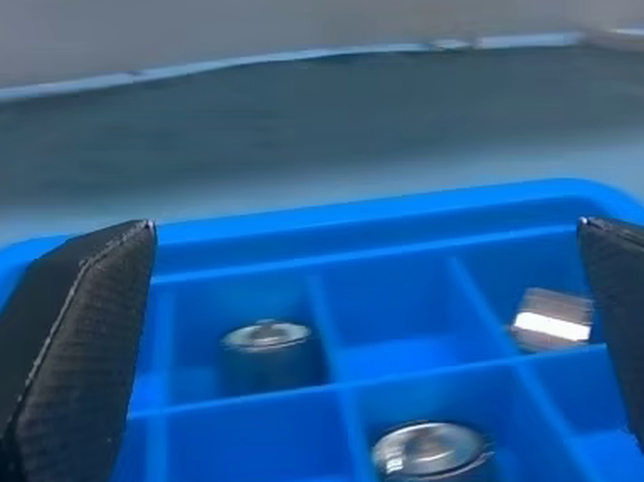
Please estimate how far the spot at pixel (432,363) lies from the spot at pixel (498,330). Report lengths in cm. Answer in JSON. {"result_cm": 3.0}
In the actual world, the spot at pixel (313,269) is how far from the spot at pixel (174,204) in cm? Answer in JSON. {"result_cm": 15.3}
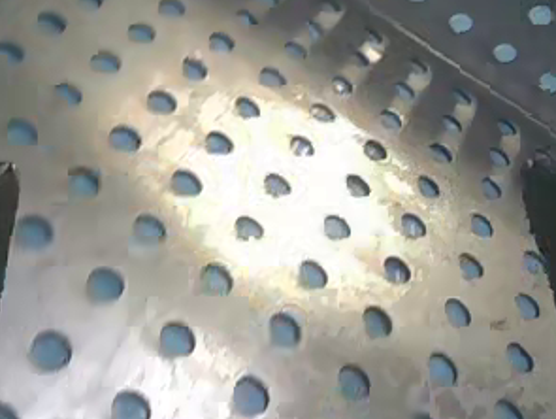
Please estimate how far the spot at pixel (108,248) lies from the spot at pixel (321,268). Report lengths in cm. Answer in JSON. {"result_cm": 4.5}
In the actual world, the spot at pixel (392,123) is how far from the spot at pixel (445,195) in cm? Answer in JSON. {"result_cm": 2.3}
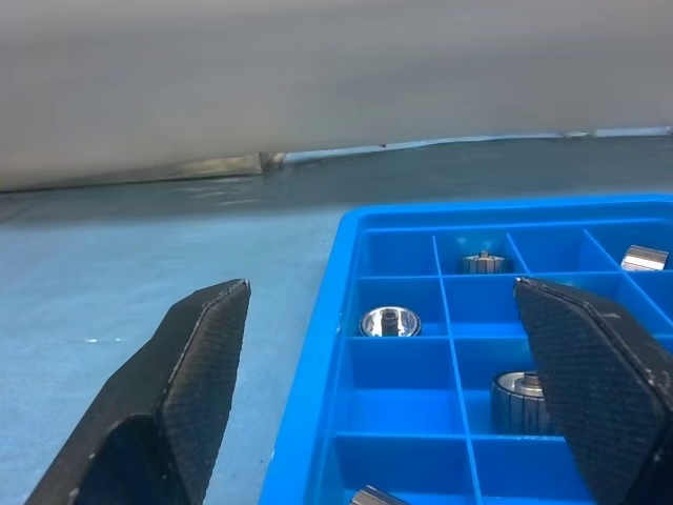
Please estimate how far the spot at pixel (373,318) lies from the spot at pixel (184,226). Report lengths in cm. Answer in JSON. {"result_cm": 31.2}
In the actual world, the spot at pixel (133,231) is how far from the spot at pixel (291,303) in cm? Answer in JSON. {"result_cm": 26.9}
